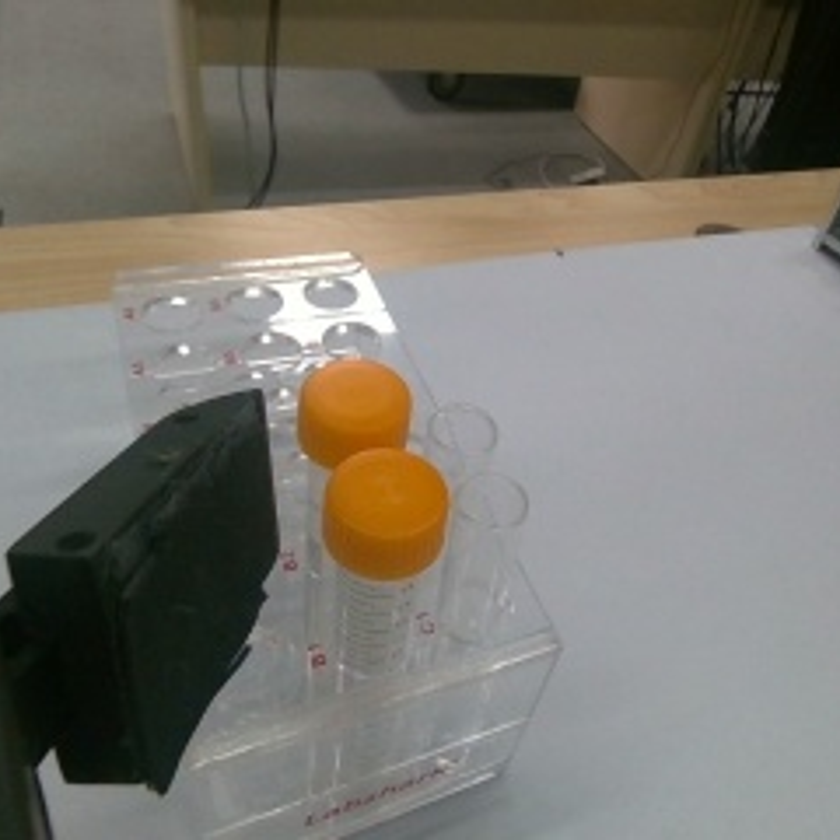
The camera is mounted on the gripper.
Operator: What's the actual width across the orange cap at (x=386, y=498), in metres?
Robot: 0.020 m
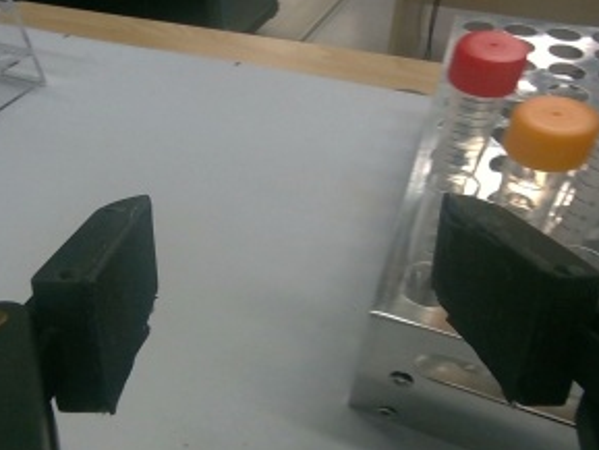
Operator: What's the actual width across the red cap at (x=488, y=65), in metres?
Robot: 0.019 m
